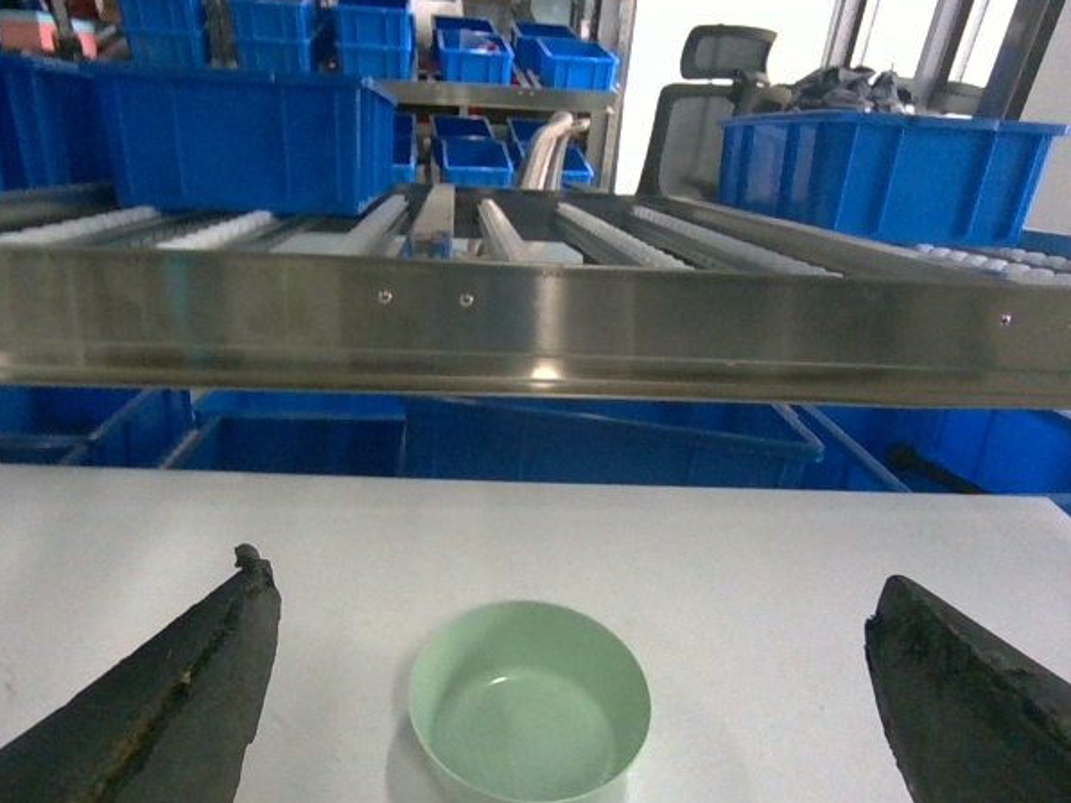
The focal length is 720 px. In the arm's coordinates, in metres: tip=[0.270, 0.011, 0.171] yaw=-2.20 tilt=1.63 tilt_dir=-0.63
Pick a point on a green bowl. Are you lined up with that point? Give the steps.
Green bowl: pixel (530, 712)
Spot straight below the gripper: below the picture
Error right in the picture ≈ 0.008 m
Error up in the picture ≈ 0.203 m
Picture right, in the arm's axes = (cos(yaw), sin(yaw)) = (cos(-2.20), sin(-2.20)) = (-0.589, -0.808)
Picture up, in the arm's axes = (-sin(yaw), cos(yaw)) = (0.808, -0.589)
Move = error right × picture right + error up × picture up = 0.008 × (-0.589, -0.808) + 0.203 × (0.808, -0.589) = (0.159, -0.126) m
New position = tip + move = (0.270, 0.011) + (0.159, -0.126) = (0.429, -0.115) m
Distance to move = √(0.159² + (-0.126)²) = 0.203 m
Lined up (within 0.02 m)? 0.203 ≥ 0.02, so no
